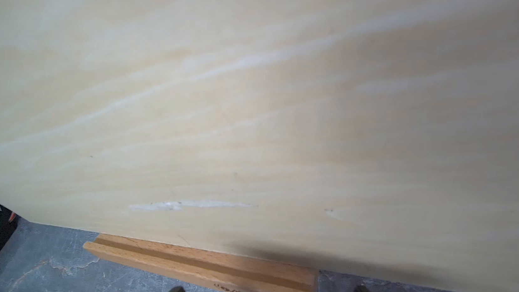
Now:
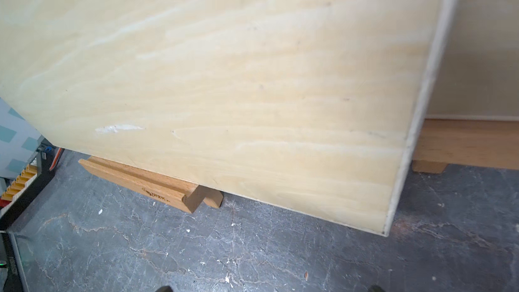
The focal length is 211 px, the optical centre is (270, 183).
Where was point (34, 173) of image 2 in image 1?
out of view
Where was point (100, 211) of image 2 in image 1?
hidden
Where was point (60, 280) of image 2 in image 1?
out of view
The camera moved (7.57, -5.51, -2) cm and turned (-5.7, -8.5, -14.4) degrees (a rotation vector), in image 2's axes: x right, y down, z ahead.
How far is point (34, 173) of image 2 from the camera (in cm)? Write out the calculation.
Same point in image 1: out of view, so can't triangulate
Depth ≈ 41.2 cm
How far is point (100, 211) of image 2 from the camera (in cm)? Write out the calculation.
Same point in image 1: hidden, so can't triangulate
Depth ≈ 33.4 cm
